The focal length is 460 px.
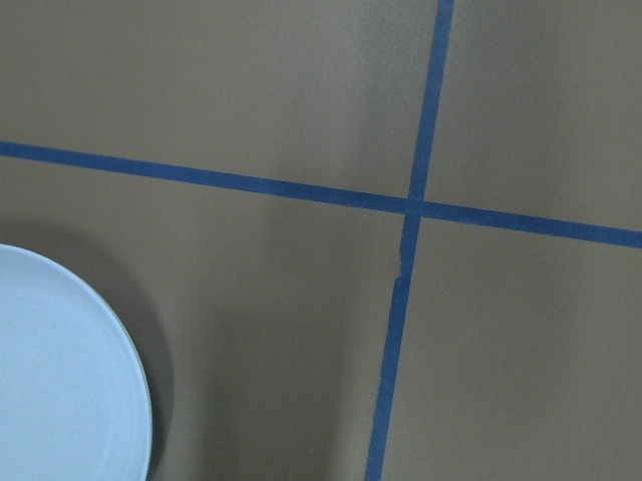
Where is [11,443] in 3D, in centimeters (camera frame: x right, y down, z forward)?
(-20.7, 13.6, 30.7)

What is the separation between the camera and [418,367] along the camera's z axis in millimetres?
288

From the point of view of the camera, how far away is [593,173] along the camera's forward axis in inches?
11.19

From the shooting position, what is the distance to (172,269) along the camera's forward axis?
0.306m

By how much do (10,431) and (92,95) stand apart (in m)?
0.232

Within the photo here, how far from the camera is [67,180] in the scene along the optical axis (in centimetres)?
31.5

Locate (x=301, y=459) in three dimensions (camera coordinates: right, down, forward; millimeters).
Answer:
(-13, 139, 292)

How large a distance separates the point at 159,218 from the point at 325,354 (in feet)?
0.460

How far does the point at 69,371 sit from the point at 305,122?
8.87 inches

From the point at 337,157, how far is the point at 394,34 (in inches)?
3.46

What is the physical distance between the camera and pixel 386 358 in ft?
0.953

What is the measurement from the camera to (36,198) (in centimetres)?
31.6

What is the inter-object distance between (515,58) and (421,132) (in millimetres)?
74

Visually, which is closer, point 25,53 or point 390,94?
point 390,94

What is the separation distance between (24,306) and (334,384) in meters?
0.212

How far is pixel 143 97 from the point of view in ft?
1.024

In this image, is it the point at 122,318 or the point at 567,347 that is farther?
the point at 122,318

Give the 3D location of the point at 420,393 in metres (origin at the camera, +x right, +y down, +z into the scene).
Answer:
(0.061, 0.096, 0.288)

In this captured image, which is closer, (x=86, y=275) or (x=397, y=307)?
(x=397, y=307)

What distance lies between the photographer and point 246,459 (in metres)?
0.296

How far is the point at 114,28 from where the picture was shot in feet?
1.039
